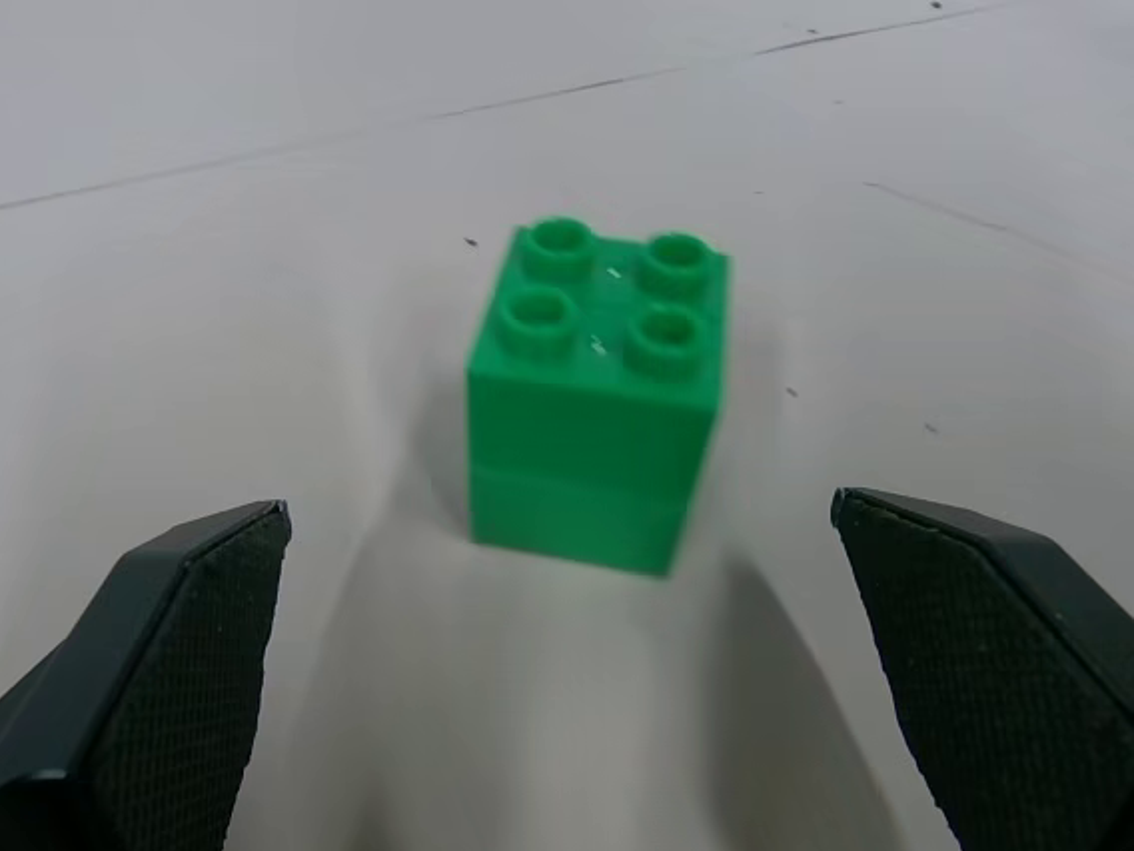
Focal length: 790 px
Could you tell me whether the green cube seen at (601, 390) would fit into a gap 0.015m wide?
A) Yes
B) No
B
Figure out the length of the green cube seen at (601, 390).
A) 0.047m
B) 0.030m
C) 0.072m
A
What's the z-distance of the green cube seen at (601, 390) from the camera?
A) 0.096m
B) 0.054m
C) 0.302m
D) 0.170m
A
